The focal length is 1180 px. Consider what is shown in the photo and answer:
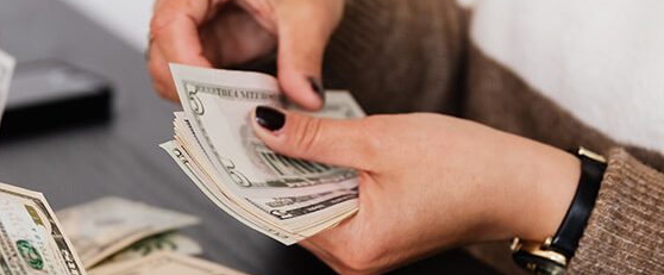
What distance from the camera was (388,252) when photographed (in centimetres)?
81

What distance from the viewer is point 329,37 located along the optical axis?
3.58 ft

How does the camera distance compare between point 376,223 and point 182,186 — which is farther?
point 182,186

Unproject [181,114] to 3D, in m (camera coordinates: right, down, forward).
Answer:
(-0.10, -0.02, 0.80)

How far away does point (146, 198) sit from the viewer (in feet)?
3.18

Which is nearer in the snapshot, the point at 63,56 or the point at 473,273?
the point at 473,273

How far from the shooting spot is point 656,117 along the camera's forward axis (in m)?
0.98

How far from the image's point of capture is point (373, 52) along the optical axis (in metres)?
1.19

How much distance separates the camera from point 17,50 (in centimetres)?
133

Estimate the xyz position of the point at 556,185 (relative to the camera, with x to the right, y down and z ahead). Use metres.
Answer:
(0.16, 0.03, 0.83)

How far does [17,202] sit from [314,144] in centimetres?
21

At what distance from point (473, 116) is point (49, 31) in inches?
20.9

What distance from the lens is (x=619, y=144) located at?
3.34 feet

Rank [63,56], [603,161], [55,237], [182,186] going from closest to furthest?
[55,237], [603,161], [182,186], [63,56]

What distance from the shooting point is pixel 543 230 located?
839mm

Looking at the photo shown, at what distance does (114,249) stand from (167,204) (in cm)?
14

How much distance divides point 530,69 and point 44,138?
466 millimetres

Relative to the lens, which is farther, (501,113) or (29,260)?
(501,113)

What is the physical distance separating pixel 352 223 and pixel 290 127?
3.1 inches

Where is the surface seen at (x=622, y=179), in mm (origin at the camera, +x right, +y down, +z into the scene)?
(200, 29, 826)

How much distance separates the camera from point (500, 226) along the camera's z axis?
33.5 inches

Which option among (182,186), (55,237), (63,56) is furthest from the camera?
(63,56)

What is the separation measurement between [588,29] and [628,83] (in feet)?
0.26
